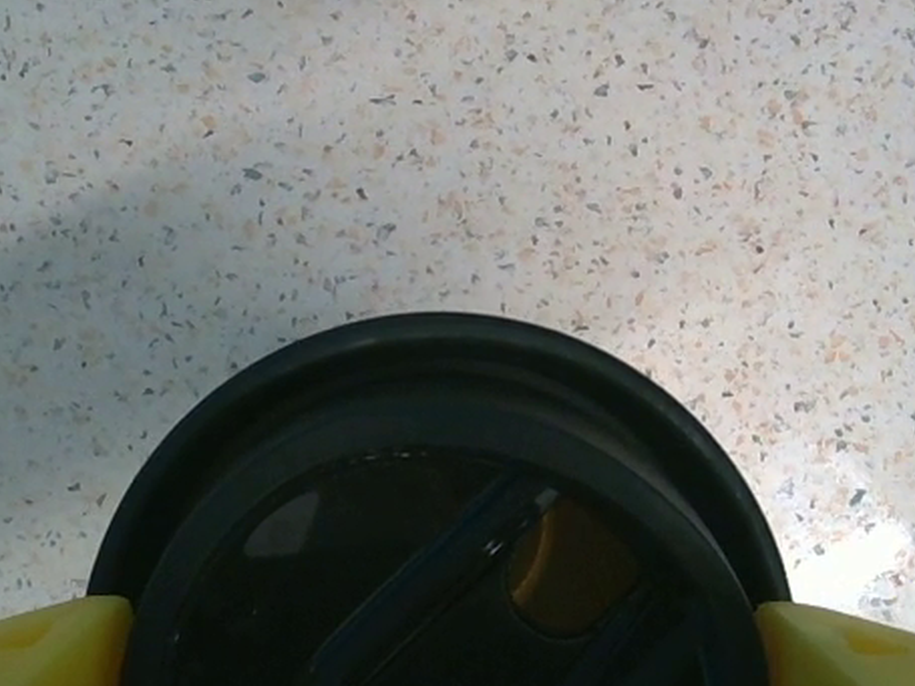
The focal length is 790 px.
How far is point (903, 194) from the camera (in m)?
0.216
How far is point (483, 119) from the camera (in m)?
0.211
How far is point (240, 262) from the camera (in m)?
0.207
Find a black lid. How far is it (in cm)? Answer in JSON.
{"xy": [445, 574], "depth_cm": 8.5}
